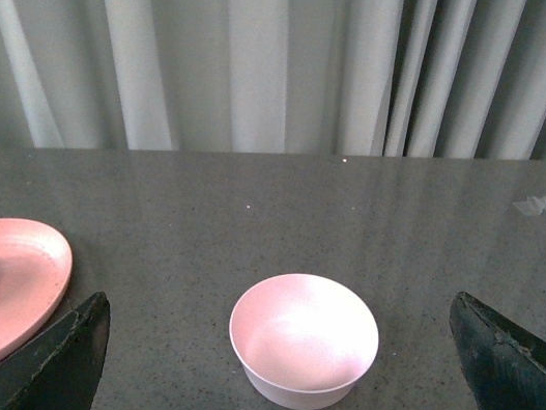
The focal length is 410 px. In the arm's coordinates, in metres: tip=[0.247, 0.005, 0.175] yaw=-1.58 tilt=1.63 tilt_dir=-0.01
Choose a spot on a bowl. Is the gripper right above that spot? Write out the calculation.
Bowl: pixel (304, 335)
Spot straight below the gripper: below the image
Offset right in the image ≈ 0.039 m
Offset up in the image ≈ 0.222 m
Image right, in the arm's axes = (cos(yaw), sin(yaw)) = (cos(-1.58), sin(-1.58)) = (-0.009, -1.000)
Image up, in the arm's axes = (-sin(yaw), cos(yaw)) = (1.000, -0.009)
Move = offset right × image right + offset up × image up = 0.039 × (-0.009, -1.000) + 0.222 × (1.000, -0.009) = (0.222, -0.041) m
New position = tip + move = (0.247, 0.005) + (0.222, -0.041) = (0.469, -0.036) m
Distance to move = √(0.222² + (-0.041)²) = 0.226 m
Lined up (within 0.02 m)? 0.226 ≥ 0.02, so no
